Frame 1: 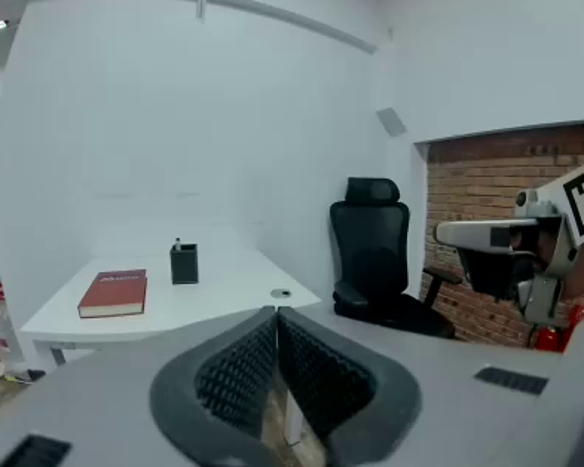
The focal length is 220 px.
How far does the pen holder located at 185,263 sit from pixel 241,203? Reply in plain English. approx 469mm
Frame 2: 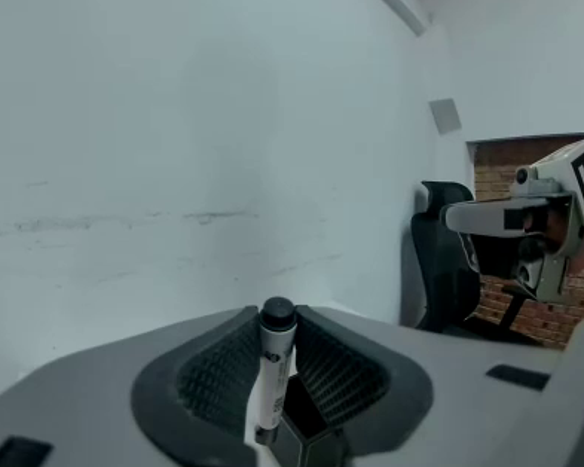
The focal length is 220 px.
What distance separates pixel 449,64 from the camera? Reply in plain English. Depth: 1000mm.
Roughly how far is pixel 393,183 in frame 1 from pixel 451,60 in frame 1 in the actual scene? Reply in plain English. approx 881mm
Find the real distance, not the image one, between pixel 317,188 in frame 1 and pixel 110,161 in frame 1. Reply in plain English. Approximately 1057mm.
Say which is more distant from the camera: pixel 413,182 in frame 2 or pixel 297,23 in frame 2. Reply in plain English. I think pixel 413,182 in frame 2.
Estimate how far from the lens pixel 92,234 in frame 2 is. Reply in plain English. Its depth is about 297mm.
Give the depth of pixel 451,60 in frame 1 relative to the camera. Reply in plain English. The camera is 982mm from pixel 451,60 in frame 1.
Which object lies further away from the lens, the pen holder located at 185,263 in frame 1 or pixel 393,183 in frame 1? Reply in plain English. It would be pixel 393,183 in frame 1.
